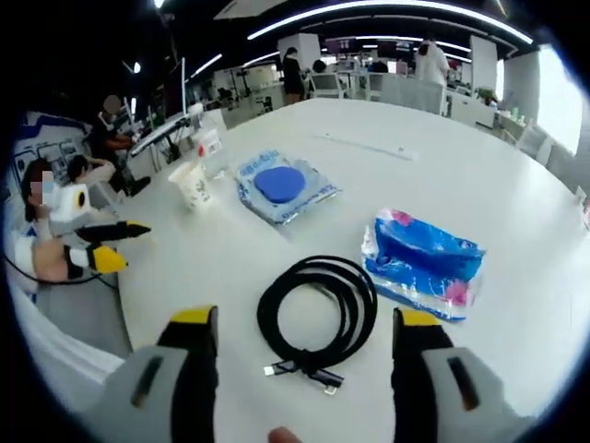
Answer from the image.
**Question:** Which of the blue packet at <422, 262> and the point at <366, 130> is at the front, depth-wise? Answer in a sentence.
**Answer:** Between the blue packet at <422, 262> and the point at <366, 130>, the one closer to the camera is the blue packet at <422, 262>.

**Question:** What's the range from the camera to the cup at <193, 185>, in cm? Answer in a sentence.
**Answer:** Along the camera's viewing axis, the cup at <193, 185> is 28.3cm out.

**Question:** How far is the bottle at <208, 143> from me, looking through this camera, in cm? Answer in a sentence.
**Answer:** From where the picture was taken, the bottle at <208, 143> is about 34.2cm away.

**Question:** Tell me how far into the scene the point at <320, 284> sits, measured from the camera. Use cm. Answer in a sentence.
**Answer:** The z-distance from the camera to the point at <320, 284> is 19.2cm.

